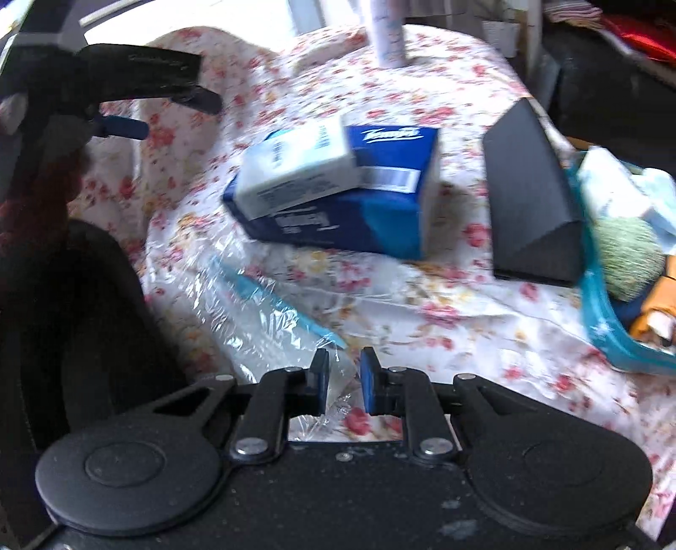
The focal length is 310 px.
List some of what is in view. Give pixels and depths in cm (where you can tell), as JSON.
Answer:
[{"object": "black wedge-shaped case", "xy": [532, 199], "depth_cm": 16.9}, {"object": "white tissue pack", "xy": [296, 169], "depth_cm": 16.5}, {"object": "blue Tempo tissue pack", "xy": [359, 212], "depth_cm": 18.8}, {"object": "floral cloth", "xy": [444, 322], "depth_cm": 18.2}, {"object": "clear plastic bag", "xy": [271, 309]}, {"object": "teal basket", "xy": [609, 322], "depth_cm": 13.3}]

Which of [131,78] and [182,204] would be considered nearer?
[131,78]

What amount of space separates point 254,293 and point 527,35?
1.261m

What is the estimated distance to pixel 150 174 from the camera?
318mm

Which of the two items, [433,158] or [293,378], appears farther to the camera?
[433,158]

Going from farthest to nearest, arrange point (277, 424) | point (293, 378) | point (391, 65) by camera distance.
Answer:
point (391, 65), point (293, 378), point (277, 424)

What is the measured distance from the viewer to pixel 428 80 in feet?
1.225

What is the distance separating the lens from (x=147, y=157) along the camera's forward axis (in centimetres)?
30.8

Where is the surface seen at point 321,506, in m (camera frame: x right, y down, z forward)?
(-0.004, 0.037, 0.041)

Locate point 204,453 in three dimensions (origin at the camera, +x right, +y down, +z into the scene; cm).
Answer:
(-2.7, 3.3, 4.9)

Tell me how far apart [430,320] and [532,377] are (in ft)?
0.233

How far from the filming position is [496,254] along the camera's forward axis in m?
0.188

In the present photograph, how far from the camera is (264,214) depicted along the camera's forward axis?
7.33 inches

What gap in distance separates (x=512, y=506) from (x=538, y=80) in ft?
4.001

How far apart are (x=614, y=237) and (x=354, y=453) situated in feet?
0.667

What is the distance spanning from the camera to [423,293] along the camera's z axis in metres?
0.191

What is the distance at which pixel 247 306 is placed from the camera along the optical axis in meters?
0.222

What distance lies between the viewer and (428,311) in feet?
0.603
